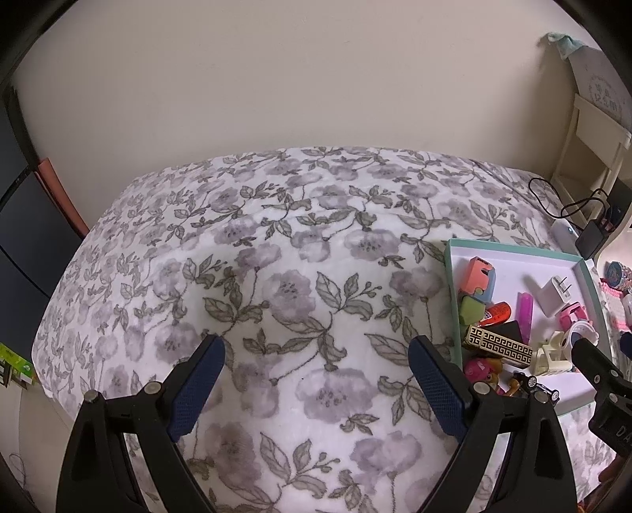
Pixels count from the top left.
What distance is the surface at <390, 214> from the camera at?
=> 0.347 m.
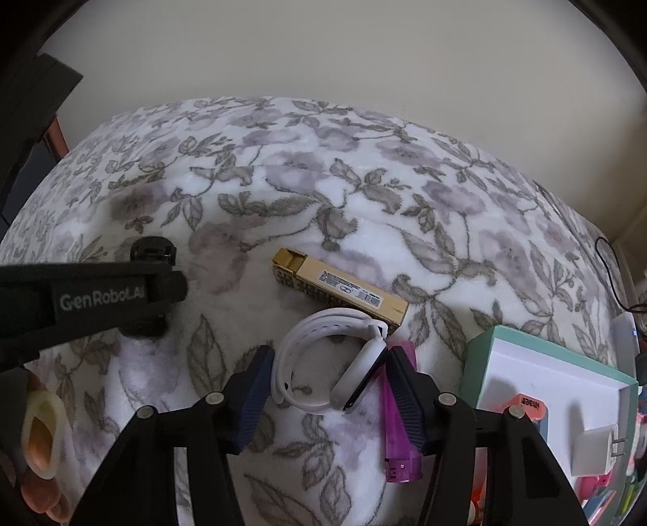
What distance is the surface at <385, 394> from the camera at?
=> 0.124 m.
